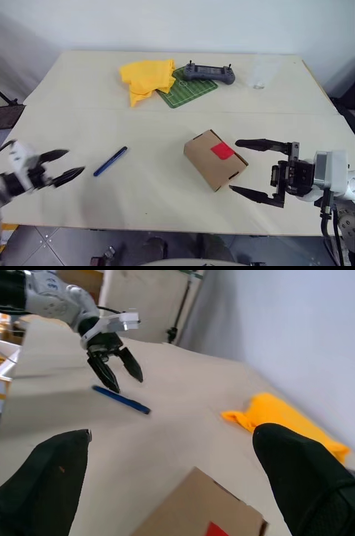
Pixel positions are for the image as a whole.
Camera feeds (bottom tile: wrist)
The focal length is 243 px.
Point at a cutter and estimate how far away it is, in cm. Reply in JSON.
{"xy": [122, 400], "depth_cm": 47.4}
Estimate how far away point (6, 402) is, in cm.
37.8
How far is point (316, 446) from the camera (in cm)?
7.2
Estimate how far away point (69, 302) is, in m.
0.369
